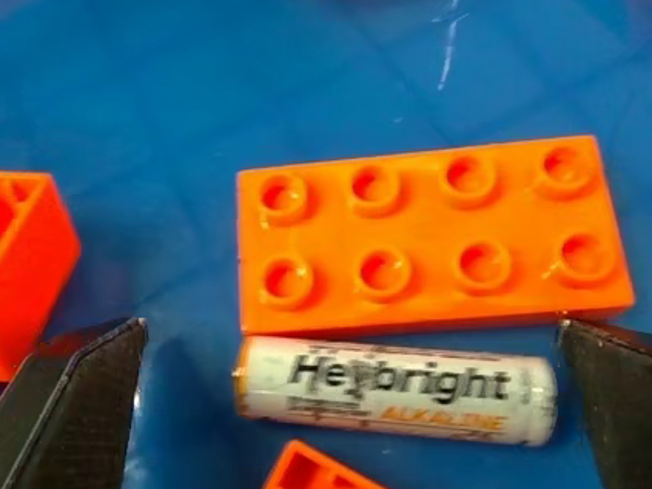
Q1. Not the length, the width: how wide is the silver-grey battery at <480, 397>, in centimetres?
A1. 1.3 cm wide.

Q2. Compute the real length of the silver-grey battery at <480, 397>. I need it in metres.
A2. Approximately 0.050 m.

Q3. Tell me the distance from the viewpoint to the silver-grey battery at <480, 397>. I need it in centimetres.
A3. About 9.2 cm.

